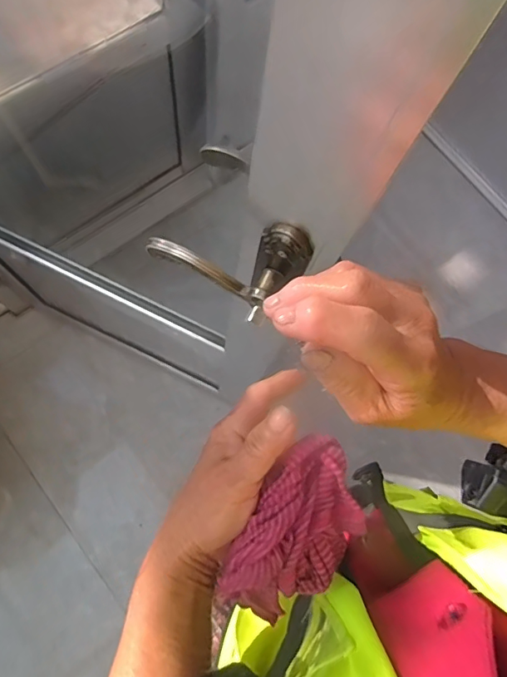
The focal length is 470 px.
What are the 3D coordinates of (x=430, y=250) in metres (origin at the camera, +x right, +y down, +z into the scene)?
(0.634, -0.315, 1.698)

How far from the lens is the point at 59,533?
1.171m

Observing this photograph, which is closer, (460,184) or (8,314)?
(8,314)

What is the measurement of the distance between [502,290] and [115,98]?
1.357 metres

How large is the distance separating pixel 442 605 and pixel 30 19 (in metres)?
2.130

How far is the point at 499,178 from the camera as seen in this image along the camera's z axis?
1.535 metres

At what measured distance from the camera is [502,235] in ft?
5.227

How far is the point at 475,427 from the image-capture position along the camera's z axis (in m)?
0.280

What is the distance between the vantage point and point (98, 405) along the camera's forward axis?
49.25 inches

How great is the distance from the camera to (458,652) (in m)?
0.207

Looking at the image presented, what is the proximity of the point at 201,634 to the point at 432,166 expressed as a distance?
5.388 ft

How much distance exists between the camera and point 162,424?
1271mm

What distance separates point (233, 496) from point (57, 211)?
1.438 m

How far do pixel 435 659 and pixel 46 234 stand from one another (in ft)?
5.160

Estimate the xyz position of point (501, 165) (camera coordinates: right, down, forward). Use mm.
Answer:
(787, -550, 1501)

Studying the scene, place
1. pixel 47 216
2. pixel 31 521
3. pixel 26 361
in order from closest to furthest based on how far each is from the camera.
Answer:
pixel 31 521, pixel 26 361, pixel 47 216

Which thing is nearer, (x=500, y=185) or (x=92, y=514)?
(x=92, y=514)

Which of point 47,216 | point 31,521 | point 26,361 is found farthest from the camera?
point 47,216

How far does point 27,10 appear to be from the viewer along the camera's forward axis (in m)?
1.702

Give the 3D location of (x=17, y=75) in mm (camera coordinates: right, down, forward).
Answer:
(-811, -905, 1627)

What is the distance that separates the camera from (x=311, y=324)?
20.9 centimetres

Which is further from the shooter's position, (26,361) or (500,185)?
(500,185)

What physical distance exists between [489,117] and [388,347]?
1528 millimetres
